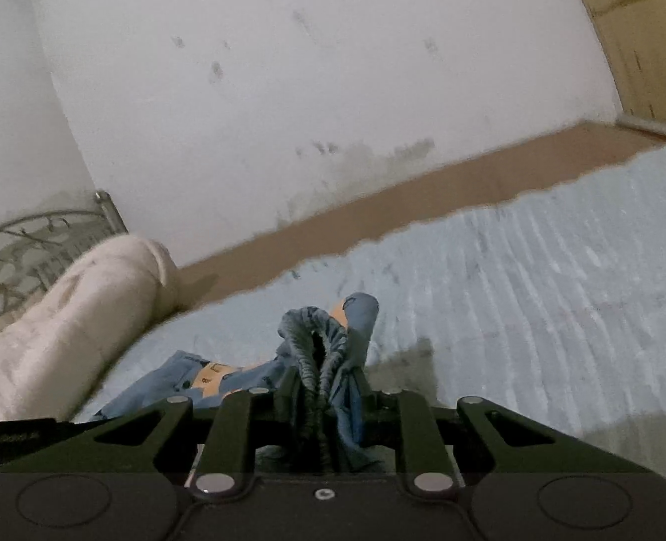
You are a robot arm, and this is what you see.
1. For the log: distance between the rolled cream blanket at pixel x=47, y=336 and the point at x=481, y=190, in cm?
Best guess: 97 cm.
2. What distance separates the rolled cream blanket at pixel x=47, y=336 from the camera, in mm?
537 mm or so.
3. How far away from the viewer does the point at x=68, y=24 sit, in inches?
51 in from the camera.
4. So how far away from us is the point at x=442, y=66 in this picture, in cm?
About 108 cm from the camera.
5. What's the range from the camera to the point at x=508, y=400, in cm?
That's 20 cm.
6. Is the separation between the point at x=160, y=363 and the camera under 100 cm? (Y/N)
Y
